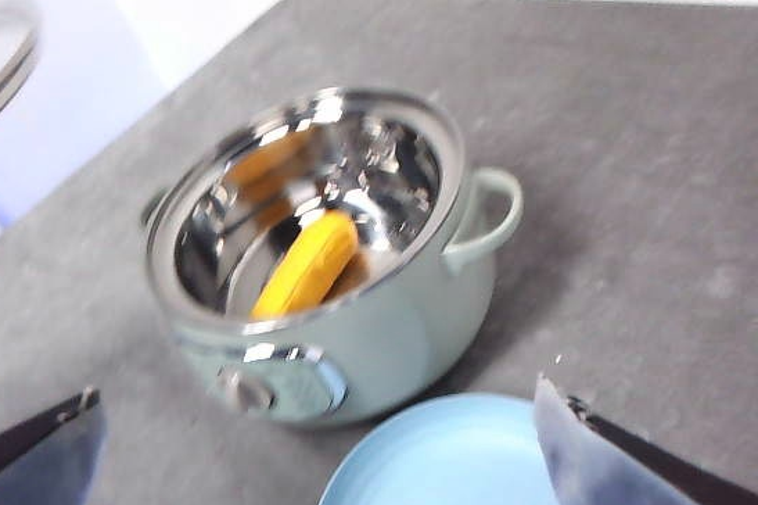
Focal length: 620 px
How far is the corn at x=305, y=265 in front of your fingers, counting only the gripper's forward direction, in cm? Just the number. 32.5
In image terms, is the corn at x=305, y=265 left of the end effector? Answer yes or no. Yes
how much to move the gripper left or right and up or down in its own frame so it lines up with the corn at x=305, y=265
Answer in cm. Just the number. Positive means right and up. -1.4, -8.3
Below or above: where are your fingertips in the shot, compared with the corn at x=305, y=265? Below
